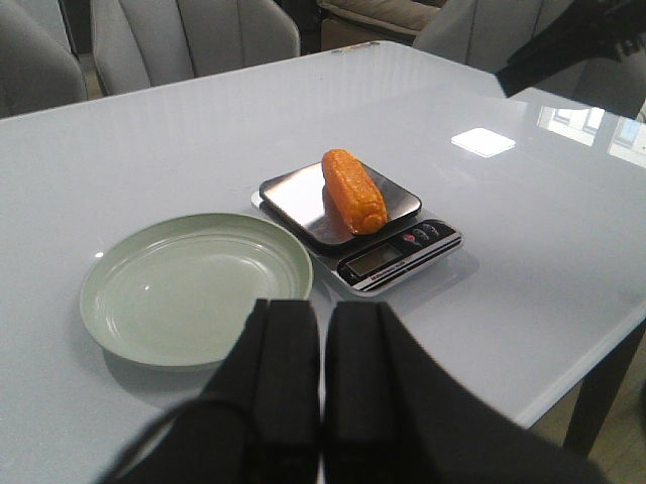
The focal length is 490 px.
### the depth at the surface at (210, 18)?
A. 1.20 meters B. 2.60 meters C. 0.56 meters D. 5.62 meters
A

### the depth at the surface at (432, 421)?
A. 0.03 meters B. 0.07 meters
B

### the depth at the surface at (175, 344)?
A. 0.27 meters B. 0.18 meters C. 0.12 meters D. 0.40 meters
D

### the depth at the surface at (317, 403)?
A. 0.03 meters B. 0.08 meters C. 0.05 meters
B

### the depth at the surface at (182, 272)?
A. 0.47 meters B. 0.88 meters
A

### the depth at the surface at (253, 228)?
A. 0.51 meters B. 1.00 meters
A

